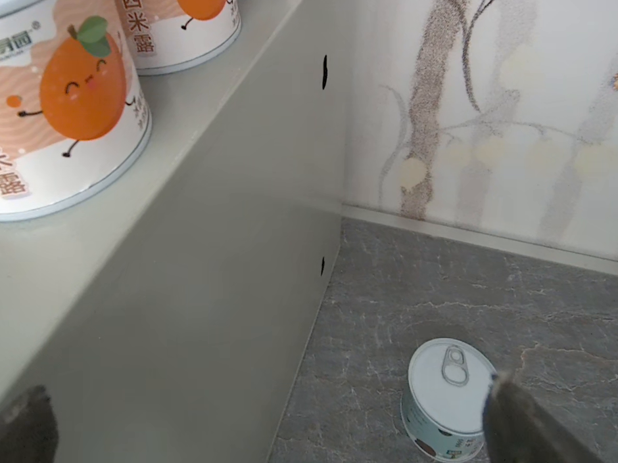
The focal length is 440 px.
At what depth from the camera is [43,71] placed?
10.7cm

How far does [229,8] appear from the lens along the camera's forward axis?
188 mm

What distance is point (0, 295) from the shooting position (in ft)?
0.390

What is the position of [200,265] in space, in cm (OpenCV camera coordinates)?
(-4.5, 1.2, 18.6)

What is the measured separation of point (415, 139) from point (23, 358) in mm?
498

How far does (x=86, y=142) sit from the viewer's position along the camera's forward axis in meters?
0.128

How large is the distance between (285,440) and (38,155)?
378 mm

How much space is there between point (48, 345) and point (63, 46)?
7.3cm

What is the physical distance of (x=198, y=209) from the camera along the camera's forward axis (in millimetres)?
171

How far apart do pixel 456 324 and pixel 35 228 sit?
0.455 metres

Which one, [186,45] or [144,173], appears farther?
[186,45]

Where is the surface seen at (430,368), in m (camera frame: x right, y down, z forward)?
(0.102, 0.106, 0.419)

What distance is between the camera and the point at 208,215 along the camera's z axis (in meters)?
0.181

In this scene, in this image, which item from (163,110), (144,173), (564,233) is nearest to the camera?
(144,173)

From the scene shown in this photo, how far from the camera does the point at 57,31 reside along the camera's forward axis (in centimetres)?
10.5

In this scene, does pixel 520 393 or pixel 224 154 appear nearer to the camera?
pixel 520 393

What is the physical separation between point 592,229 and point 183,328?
1.793ft

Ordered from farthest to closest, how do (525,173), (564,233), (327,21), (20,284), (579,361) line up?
(564,233), (525,173), (579,361), (327,21), (20,284)

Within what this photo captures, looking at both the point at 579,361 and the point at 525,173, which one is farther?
the point at 525,173

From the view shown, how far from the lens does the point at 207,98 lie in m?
0.172

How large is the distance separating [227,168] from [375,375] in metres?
0.343

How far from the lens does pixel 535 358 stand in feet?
1.604

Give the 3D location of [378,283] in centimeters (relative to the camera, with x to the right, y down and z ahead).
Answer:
(7.8, 5.1, 54.0)
